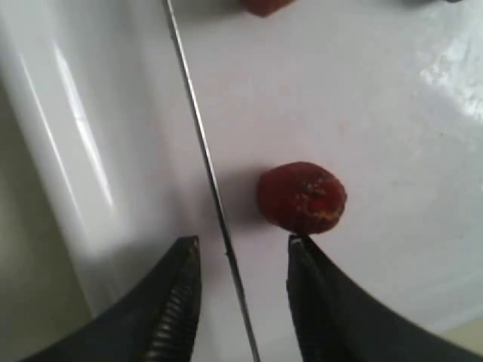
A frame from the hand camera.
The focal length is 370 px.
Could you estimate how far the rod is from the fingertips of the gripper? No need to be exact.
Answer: Around 2cm, I'd say.
